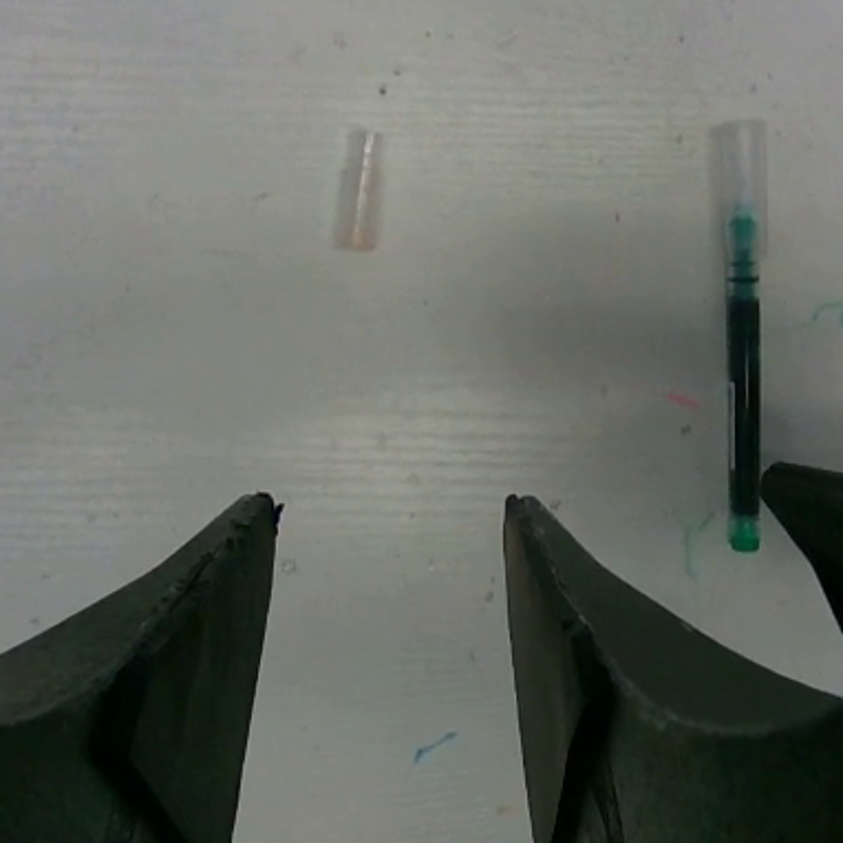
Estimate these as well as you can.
What is the Euclidean distance from the gripper fingertips to the green pen at <742, 389> in cm? Answer in JSON. Answer: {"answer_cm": 17.1}
